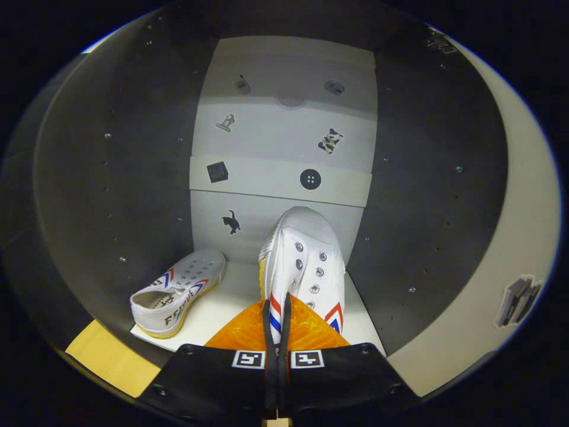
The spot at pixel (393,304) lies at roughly 23.8 centimetres from the camera.
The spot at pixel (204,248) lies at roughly 46.5 centimetres from the camera.
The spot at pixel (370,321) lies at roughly 28.2 centimetres from the camera.
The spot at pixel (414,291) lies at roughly 20.0 centimetres from the camera.
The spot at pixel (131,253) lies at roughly 23.5 centimetres from the camera.
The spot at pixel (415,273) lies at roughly 20.9 centimetres from the camera.
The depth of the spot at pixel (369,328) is 26.3 centimetres.
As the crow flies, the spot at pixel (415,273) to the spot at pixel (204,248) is 47.2 centimetres.
